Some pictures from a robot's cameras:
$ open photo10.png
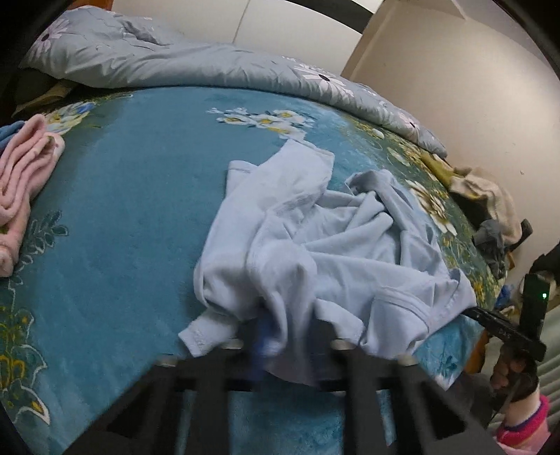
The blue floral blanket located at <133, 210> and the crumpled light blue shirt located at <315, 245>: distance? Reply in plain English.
Around 171mm, point to point.

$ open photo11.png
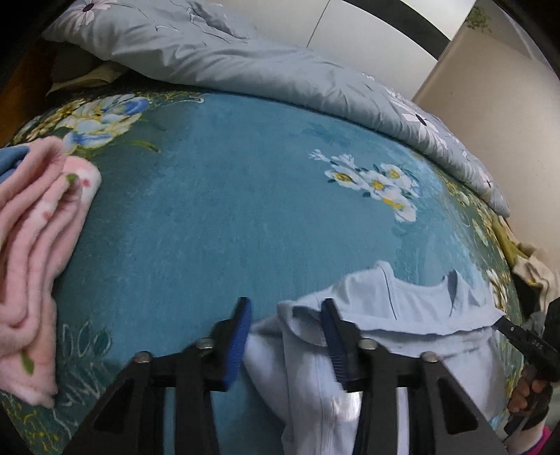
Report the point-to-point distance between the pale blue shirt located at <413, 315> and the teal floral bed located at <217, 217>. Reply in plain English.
Roughly 217mm in a straight line.

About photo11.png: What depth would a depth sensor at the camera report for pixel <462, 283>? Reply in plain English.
Approximately 220mm.

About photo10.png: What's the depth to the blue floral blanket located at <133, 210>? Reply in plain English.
Maybe 165mm.

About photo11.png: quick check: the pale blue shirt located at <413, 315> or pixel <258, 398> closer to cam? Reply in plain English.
That's pixel <258, 398>.

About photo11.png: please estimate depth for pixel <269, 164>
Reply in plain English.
I'd say 240mm.

